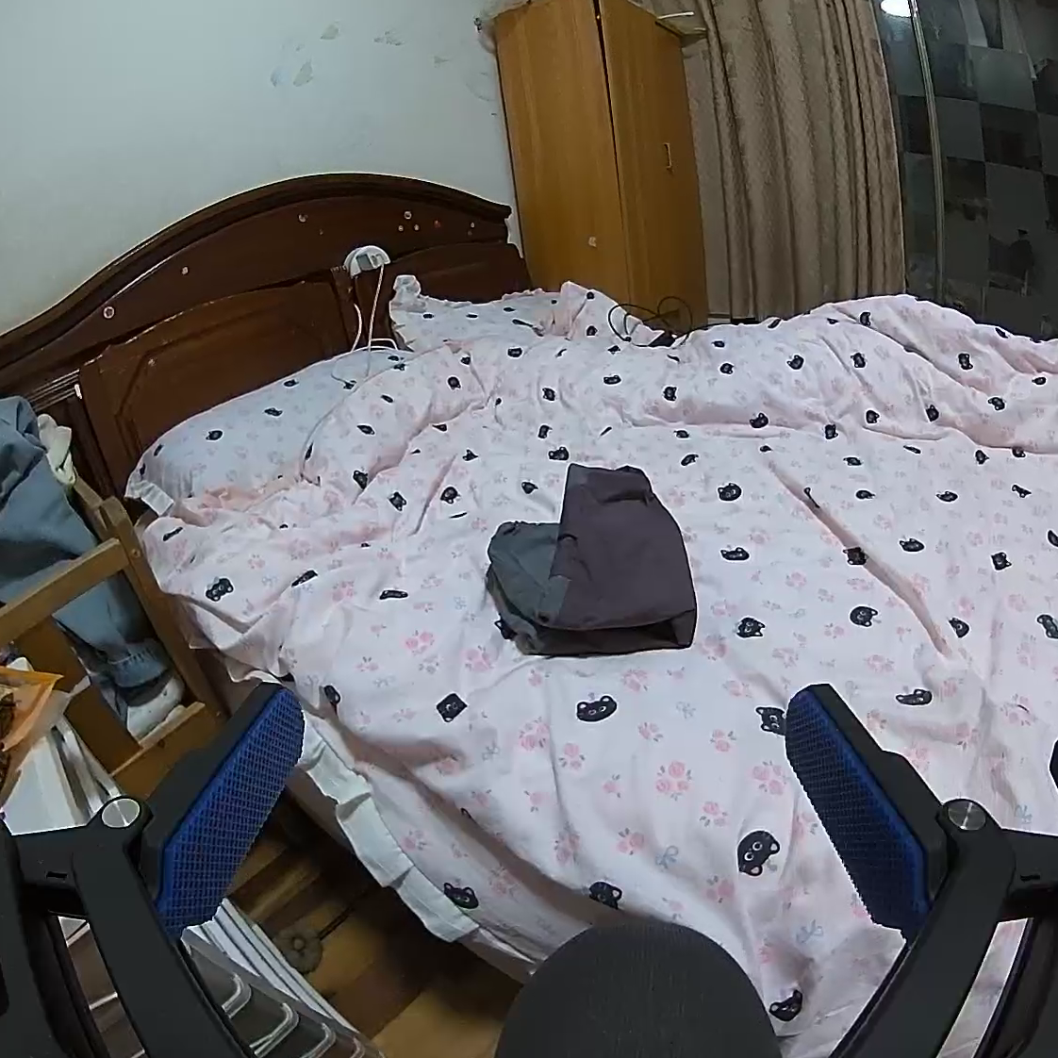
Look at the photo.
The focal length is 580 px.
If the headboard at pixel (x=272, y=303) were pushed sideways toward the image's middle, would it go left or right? right
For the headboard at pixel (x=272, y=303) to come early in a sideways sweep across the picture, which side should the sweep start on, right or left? left
